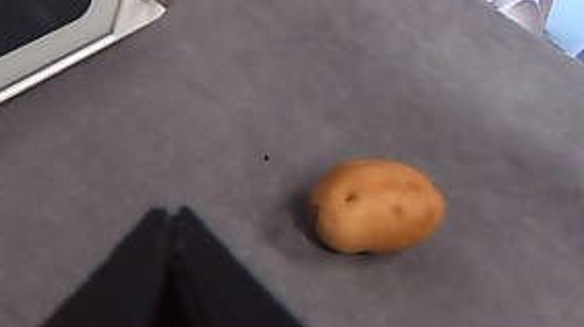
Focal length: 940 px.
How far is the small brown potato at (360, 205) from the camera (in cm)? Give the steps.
True size: about 9.0 cm
Endpoints: (311, 205), (444, 205)
Size in pixels = 444 - 311 = 133 px
Depth = focal length * true size / size in pixels = 940 * 9.0 / 133 = 63.6 cm
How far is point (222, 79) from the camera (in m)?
0.75
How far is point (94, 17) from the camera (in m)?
0.67
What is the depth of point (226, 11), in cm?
81.8
